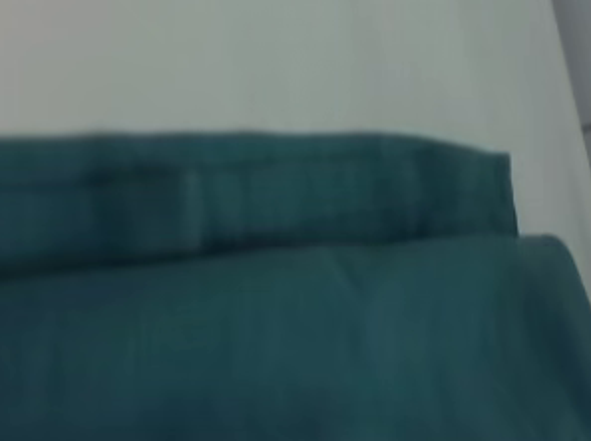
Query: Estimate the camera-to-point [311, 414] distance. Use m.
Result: 0.289 meters
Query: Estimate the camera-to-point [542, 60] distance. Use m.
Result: 0.801 meters
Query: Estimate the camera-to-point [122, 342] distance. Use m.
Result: 0.231 meters
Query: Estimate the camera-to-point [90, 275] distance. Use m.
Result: 0.231 meters
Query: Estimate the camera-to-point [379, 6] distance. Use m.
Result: 0.501 meters
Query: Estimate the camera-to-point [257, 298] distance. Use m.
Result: 0.283 meters
